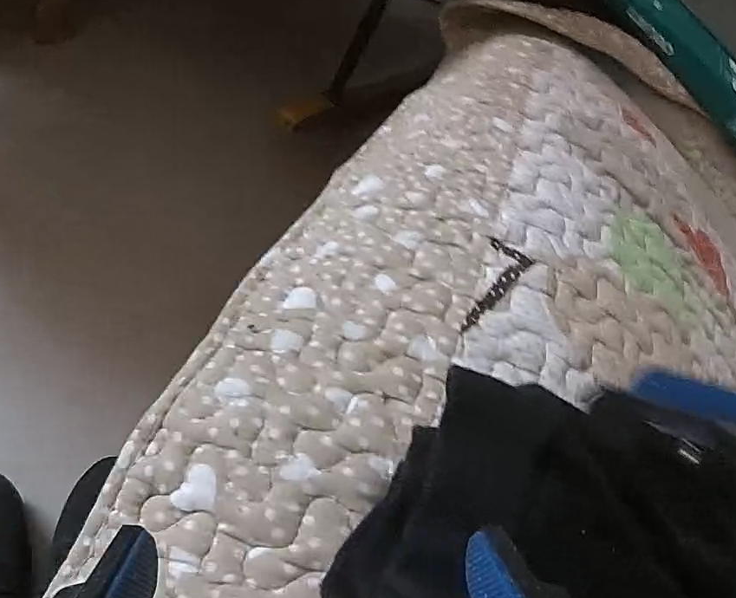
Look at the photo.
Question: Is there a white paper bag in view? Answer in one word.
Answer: No

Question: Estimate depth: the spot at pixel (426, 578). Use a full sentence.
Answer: The z-distance from the camera to the spot at pixel (426, 578) is 0.127 metres.

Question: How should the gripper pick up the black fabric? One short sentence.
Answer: Pinch a raised fold of it and lift gently, without catching the bedding underneath.

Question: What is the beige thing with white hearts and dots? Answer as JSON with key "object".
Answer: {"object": "quilted cover"}

